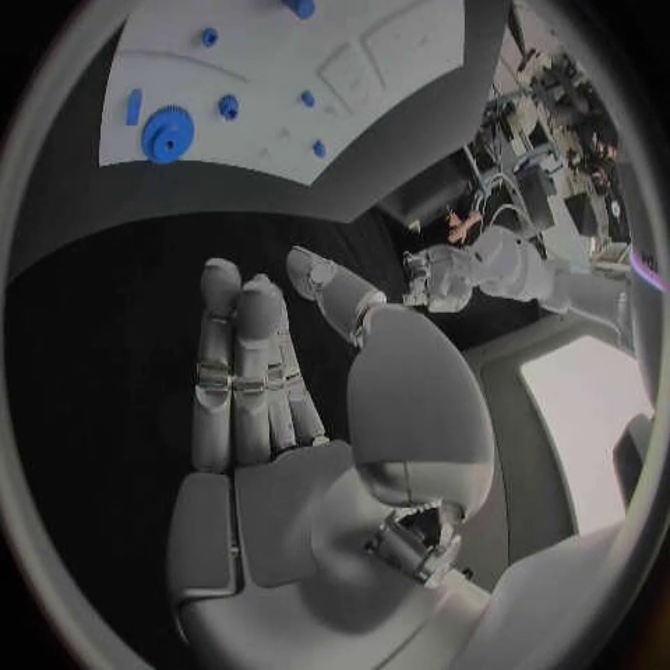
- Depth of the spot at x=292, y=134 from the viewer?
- about 22.3cm
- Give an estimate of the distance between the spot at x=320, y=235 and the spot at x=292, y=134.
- about 92.2cm
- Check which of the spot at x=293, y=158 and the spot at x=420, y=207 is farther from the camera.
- the spot at x=420, y=207
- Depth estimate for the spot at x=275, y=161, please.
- about 25.8cm
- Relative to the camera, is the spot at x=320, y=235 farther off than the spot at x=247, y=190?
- yes
